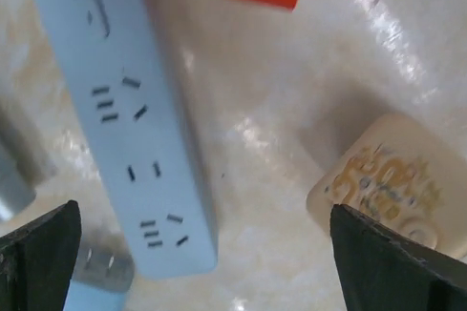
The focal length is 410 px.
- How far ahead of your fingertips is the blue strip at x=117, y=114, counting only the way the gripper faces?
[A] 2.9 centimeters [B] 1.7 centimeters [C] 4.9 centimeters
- [C]
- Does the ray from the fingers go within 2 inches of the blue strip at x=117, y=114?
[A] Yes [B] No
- [A]
